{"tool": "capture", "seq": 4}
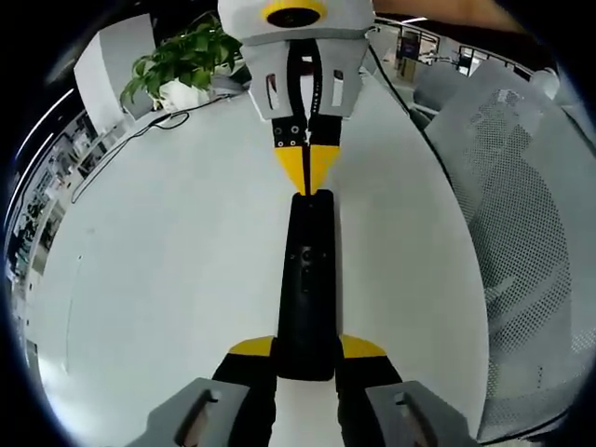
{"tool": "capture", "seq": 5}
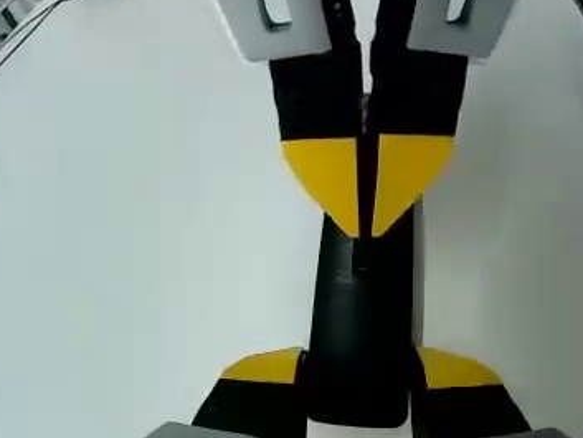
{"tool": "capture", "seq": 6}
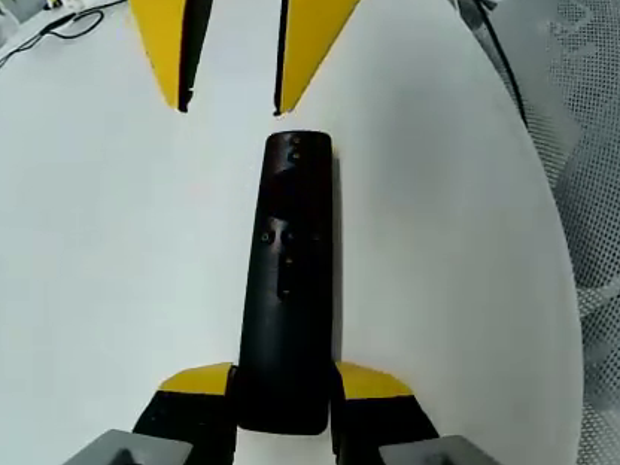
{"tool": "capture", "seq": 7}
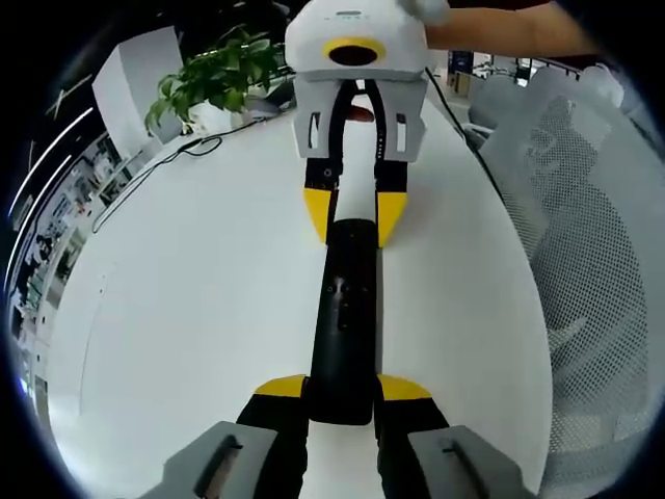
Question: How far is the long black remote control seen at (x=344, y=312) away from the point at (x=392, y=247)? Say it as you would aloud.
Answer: Eight centimetres

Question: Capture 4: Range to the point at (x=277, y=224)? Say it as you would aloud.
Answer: Eighteen centimetres

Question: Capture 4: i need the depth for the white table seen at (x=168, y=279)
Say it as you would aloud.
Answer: Sixteen centimetres

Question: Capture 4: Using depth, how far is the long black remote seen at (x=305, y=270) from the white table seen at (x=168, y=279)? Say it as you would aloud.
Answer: Fourteen centimetres

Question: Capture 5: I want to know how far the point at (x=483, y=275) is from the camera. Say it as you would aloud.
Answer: Thirteen centimetres

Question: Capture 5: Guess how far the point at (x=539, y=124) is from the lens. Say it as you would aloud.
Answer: Fifteen centimetres

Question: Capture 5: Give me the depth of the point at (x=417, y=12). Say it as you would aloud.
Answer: Eight centimetres

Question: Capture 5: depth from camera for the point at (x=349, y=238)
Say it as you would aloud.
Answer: Fifteen centimetres

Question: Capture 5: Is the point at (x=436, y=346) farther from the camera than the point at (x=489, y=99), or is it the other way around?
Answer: The point at (x=489, y=99)

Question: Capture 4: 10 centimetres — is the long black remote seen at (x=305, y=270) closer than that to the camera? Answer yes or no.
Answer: No

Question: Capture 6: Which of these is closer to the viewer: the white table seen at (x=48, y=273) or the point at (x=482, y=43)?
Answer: The white table seen at (x=48, y=273)

